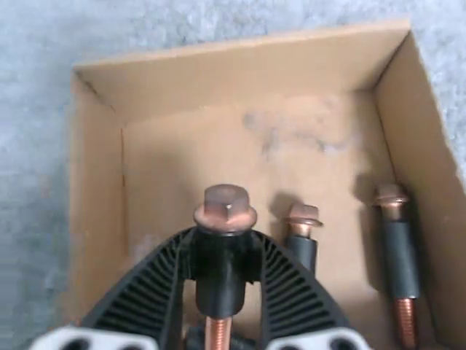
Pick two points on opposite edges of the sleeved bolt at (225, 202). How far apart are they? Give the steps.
Actual size ≈ 1.7 cm
Edge pixels: (225, 184), (225, 232)
Size in the image = 232 − 184 = 48 px
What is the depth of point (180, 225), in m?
0.181
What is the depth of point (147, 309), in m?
0.085
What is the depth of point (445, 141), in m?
0.143
